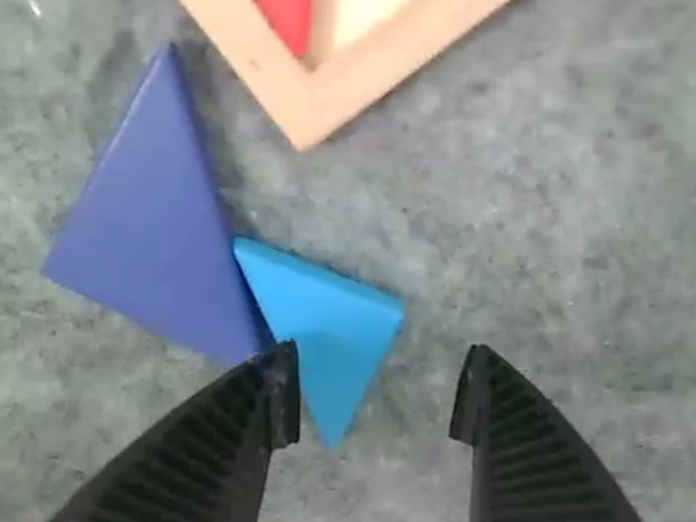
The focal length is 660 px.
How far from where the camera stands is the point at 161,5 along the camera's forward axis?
115mm

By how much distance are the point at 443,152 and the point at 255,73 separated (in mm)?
42

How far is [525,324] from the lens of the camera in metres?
0.152

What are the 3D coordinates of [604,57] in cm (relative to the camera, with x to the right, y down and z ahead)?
(5.0, -4.0, 12.9)

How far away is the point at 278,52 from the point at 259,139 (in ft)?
0.066

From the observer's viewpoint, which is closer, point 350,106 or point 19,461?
point 350,106

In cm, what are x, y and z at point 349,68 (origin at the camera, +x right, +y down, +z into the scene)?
(0.0, -3.4, 11.7)

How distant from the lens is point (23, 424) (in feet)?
0.486

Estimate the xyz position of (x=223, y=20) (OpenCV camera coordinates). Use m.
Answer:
(-0.021, -0.040, 0.109)

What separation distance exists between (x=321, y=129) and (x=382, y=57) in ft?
0.054

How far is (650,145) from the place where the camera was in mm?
137

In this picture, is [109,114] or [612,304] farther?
[612,304]

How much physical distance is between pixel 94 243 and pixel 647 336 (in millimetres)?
124

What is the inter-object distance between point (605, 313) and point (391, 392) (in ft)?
0.172

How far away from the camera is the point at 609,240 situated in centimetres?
14.6

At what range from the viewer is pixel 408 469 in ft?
0.543

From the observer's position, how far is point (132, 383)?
0.146 metres

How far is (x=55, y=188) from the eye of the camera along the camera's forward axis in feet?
0.415

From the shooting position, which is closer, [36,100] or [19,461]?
[36,100]

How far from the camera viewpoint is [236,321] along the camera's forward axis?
13.1cm

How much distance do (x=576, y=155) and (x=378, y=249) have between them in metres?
0.045
